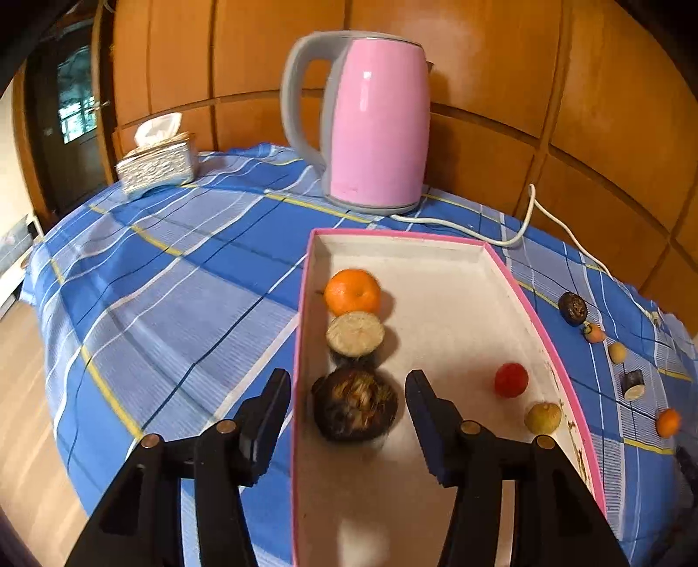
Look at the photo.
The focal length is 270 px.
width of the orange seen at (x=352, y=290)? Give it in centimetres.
About 4.0 cm across.
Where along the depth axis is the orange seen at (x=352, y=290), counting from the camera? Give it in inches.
Depth: 7.2 in.
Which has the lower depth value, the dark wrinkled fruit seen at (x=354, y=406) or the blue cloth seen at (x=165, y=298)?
That would be the dark wrinkled fruit.
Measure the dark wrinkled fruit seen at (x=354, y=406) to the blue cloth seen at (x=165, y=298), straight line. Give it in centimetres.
They're about 20.5 cm apart.
